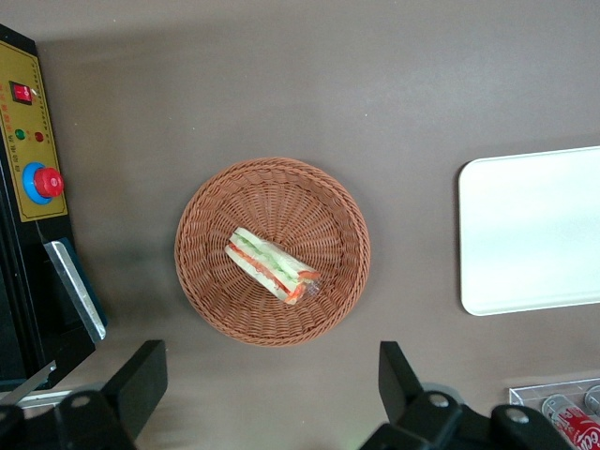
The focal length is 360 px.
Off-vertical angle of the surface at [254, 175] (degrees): 30
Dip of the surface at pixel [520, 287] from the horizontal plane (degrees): 0
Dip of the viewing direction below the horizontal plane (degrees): 80
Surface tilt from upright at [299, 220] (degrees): 89
